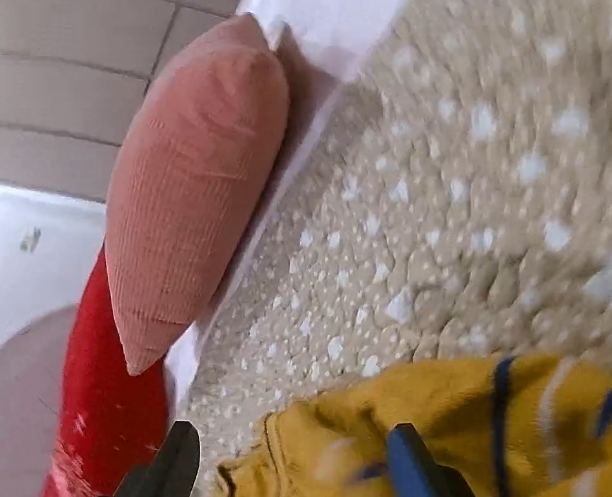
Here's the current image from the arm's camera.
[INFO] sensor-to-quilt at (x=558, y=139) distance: 115 millimeters
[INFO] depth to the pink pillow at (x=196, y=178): 311 millimeters
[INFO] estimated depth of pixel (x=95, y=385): 563 millimeters
